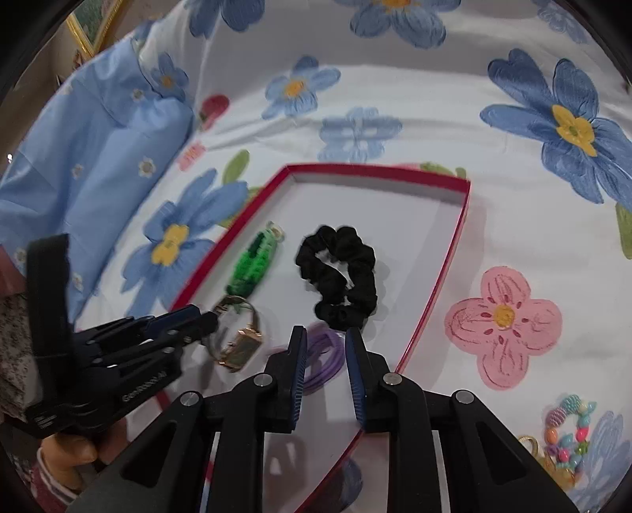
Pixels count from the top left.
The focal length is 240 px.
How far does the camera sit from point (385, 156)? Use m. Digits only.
0.236
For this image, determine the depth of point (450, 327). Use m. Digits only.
0.136
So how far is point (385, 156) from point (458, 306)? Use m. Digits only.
0.176
